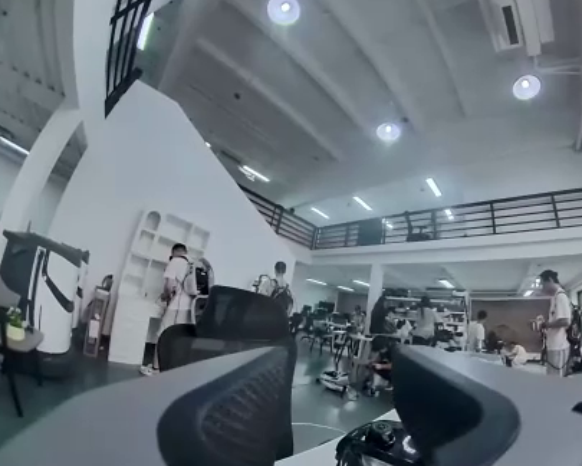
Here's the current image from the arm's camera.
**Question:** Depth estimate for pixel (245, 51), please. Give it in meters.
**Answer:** 4.32m

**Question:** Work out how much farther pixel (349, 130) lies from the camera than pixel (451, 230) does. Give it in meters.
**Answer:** 1.89m

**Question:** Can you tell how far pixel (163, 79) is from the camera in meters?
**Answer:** 4.40m

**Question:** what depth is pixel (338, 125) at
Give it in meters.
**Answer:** 5.66m

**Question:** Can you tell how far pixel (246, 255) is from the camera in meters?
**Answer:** 3.81m

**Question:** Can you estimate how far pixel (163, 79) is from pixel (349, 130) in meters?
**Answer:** 4.98m

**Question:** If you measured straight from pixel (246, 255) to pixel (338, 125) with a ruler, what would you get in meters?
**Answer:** 4.37m

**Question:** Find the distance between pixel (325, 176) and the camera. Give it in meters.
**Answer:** 7.58m

